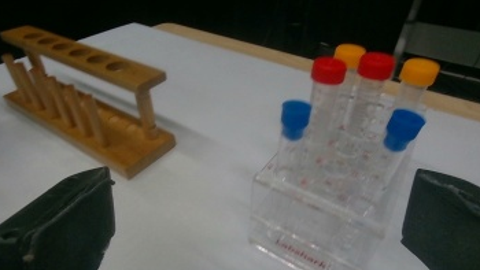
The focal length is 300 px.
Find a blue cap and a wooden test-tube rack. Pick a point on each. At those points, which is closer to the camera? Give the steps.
Blue cap: pixel (406, 124), depth ≈ 15.1 cm
Wooden test-tube rack: pixel (124, 139), depth ≈ 31.1 cm
Depths: 15.1 < 31.1
Answer: blue cap
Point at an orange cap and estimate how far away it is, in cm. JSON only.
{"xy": [420, 69], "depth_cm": 19.2}
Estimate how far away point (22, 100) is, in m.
0.369
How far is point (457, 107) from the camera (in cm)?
42.2
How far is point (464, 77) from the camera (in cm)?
178.5
